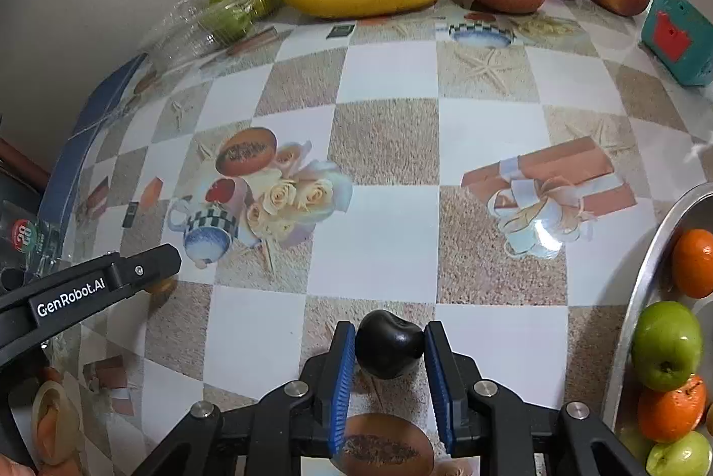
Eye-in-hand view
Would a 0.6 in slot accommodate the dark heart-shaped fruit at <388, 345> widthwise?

Nope

